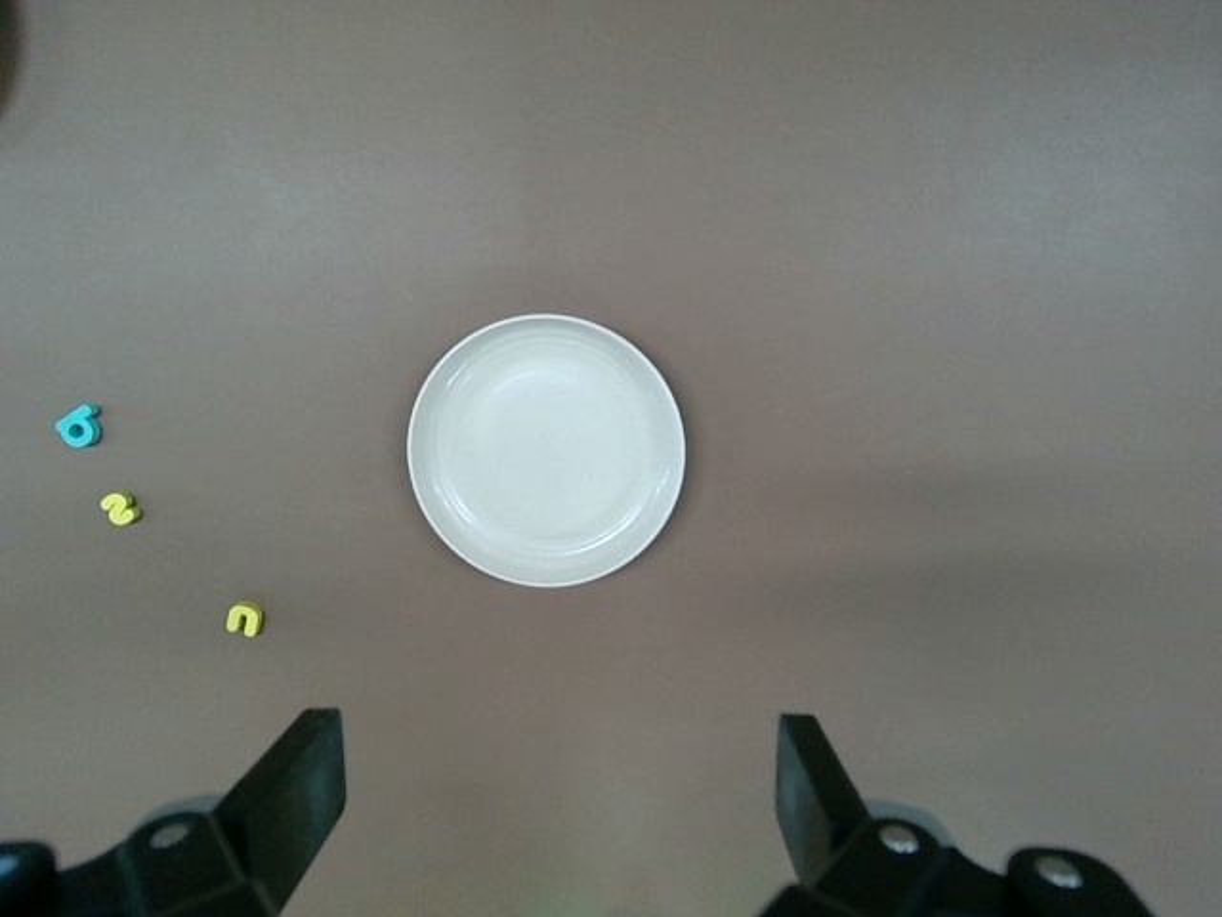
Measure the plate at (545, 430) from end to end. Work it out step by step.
Real span ≈ 19.8 cm
Opposite edges: (407, 450), (684, 450)
Span in pixels = 684 - 407 = 277 px
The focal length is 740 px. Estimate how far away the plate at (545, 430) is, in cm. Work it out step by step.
Depth = focal length × real span / span in pixels = 740 × 19.8 / 277 = 52.9 cm
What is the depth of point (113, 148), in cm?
51.5
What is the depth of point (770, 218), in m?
0.52
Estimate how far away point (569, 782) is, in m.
0.61
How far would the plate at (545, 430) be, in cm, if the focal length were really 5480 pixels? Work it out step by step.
Depth = focal length × real span / span in pixels = 5480 × 19.8 / 277 = 391.7 cm
